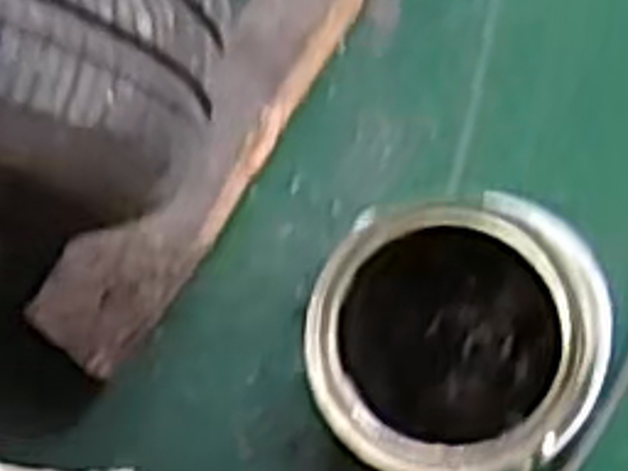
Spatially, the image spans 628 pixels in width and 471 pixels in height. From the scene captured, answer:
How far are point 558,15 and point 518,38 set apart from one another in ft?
0.097

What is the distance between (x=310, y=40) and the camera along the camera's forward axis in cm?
99.0

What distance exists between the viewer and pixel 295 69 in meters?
0.995

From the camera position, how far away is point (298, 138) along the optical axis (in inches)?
39.99

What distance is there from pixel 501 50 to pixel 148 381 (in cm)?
33.1

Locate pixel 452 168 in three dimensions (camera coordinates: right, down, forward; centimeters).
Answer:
(9.3, -4.5, 99.4)

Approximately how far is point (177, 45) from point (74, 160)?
0.081 meters

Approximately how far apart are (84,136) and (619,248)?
420 millimetres

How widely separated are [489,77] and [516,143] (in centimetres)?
4.9

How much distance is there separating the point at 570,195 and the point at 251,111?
217 mm

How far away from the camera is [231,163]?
0.999 m

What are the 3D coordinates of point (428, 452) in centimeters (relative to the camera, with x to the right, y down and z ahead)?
(6.4, 12.3, 83.4)

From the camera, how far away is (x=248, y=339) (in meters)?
1.022

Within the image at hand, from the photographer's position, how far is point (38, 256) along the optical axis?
104.9 centimetres

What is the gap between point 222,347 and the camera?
1.025 m

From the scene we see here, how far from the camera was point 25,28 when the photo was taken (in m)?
0.604

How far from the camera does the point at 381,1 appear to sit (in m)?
1.008

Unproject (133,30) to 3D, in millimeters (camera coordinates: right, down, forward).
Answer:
(-77, -88, 659)
